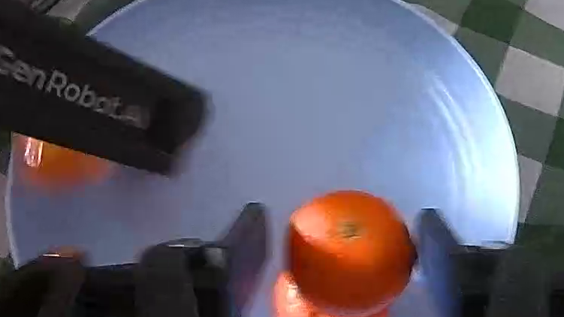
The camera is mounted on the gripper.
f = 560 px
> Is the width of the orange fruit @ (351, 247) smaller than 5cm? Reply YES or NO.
YES
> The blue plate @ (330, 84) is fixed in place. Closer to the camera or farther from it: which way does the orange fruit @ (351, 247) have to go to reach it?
Farther
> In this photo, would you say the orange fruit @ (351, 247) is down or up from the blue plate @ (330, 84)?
Down
